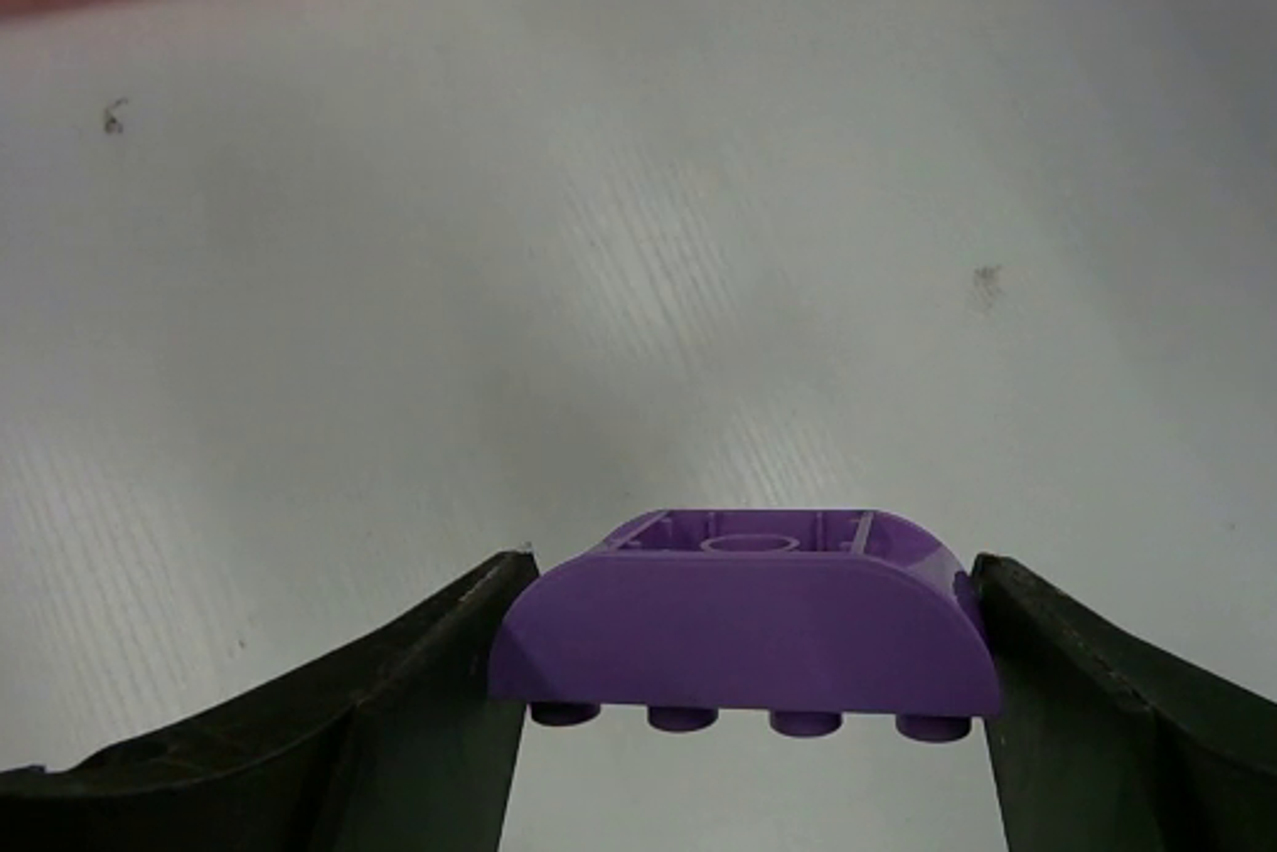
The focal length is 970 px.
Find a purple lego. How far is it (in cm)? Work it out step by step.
Location: (810, 616)
Opposite edges: (510, 610), (979, 628)
Apparent size = sqrt((979 - 510)^2 + (628 - 610)^2) = 469 px
True size ≈ 5.7 cm
Depth = focal length * true size / apparent size = 970 * 5.7 / 469 = 11.8 cm
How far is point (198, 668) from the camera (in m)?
0.322
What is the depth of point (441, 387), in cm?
36.2
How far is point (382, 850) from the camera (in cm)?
9.3
